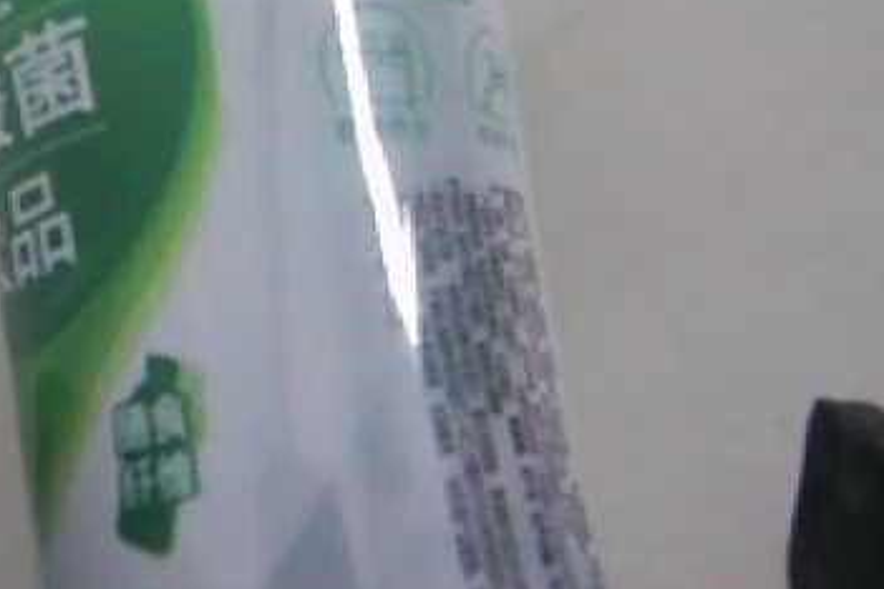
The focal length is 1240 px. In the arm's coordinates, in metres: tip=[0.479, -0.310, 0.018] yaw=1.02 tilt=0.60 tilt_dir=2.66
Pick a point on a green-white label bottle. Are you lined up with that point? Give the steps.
Green-white label bottle: at (258, 237)
Where the gripper would land if it went straight down: (395, 485)
Gap right in the picture ≈ -0.011 m
Gap up in the picture ≈ 0.021 m
Picture right, in the arm's axes = (cos(yaw), sin(yaw)) = (cos(1.02), sin(1.02)) = (0.523, 0.852)
Picture up, in the arm's axes = (-sin(yaw), cos(yaw)) = (-0.852, 0.523)
Move = gap right × picture right + gap up × picture up = -0.011 × (0.523, 0.852) + 0.021 × (-0.852, 0.523) = (-0.024, 0.002) m
Goal = tip + move = (0.479, -0.310) + (-0.024, 0.002) = (0.455, -0.308) m
Distance to move = √((-0.024)² + 0.002²) = 0.024 m
Lined up (within 0.02 m)? 0.024 ≥ 0.02, so no
